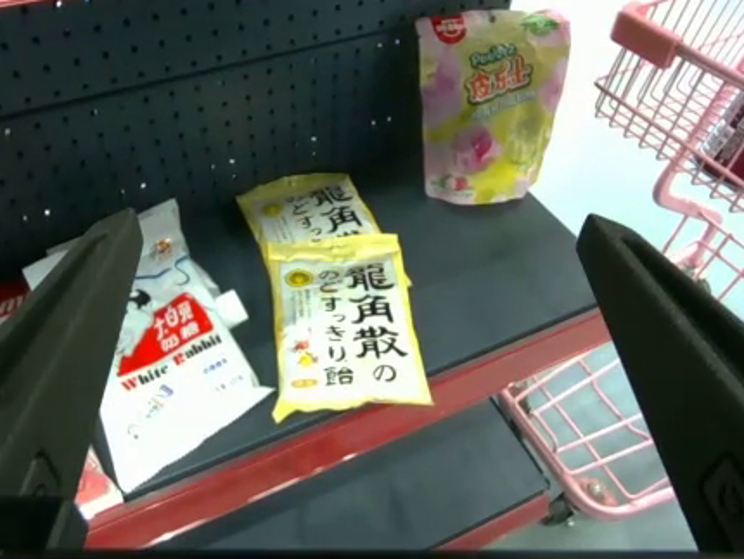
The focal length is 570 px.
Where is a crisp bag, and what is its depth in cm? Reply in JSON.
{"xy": [492, 54], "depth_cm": 58.5}
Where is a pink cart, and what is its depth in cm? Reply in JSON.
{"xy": [608, 461], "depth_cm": 88.5}
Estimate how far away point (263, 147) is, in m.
0.628
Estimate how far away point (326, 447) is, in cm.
48.5
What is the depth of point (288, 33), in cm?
55.2
